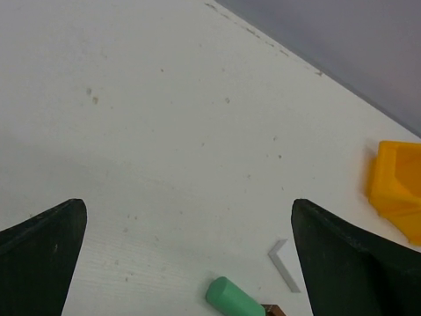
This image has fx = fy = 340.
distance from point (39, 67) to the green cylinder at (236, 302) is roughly 29.9 centimetres
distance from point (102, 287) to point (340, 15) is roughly 53.8 centimetres
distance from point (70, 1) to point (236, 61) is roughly 22.8 centimetres
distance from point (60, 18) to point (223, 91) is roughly 21.2 centimetres
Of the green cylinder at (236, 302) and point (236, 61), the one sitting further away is point (236, 61).
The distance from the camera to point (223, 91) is 46.1 centimetres.
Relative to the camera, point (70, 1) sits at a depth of 37.1 centimetres.
